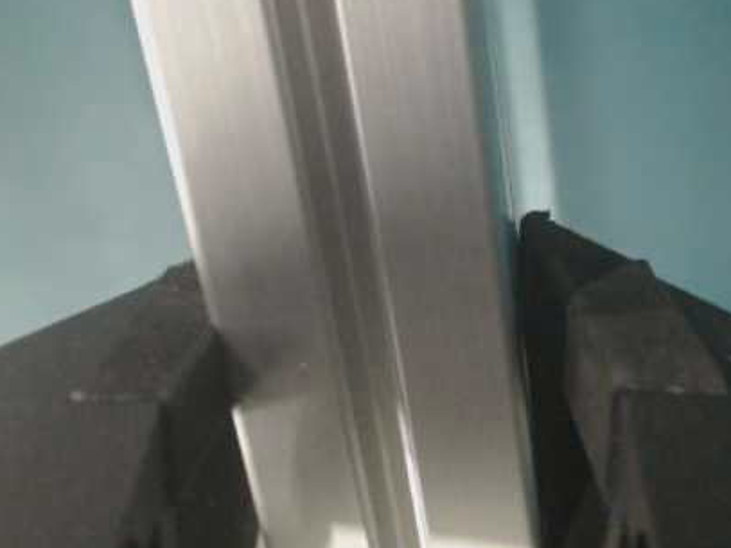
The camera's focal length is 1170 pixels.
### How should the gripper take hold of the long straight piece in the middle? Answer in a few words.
Squeeze it from both sides

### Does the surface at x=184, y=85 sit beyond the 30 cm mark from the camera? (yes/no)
no

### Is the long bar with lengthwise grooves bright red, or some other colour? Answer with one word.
Silver

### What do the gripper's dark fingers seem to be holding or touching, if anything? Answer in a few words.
A grooved metal bar

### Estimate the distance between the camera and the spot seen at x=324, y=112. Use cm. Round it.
11 cm

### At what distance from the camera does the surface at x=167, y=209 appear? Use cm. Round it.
49 cm

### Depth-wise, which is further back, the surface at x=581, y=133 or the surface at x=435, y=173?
the surface at x=581, y=133

